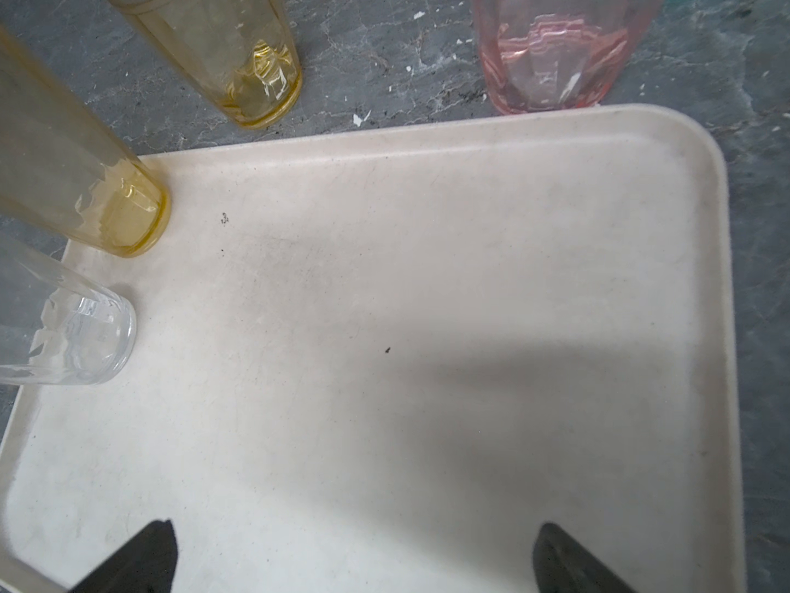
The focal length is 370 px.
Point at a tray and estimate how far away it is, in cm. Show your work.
Location: (433, 359)
Opposite edges: (101, 384), (735, 379)
Size in the image = √((735 − 101)² + (384 − 379)²) = 634 px
Physical size ≈ 32.0 cm
Distance = focal length × physical size ÷ size in the image = 370 × 32.0 ÷ 634 = 18.7 cm
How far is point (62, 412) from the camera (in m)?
0.249
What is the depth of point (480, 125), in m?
0.188
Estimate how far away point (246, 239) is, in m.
0.232
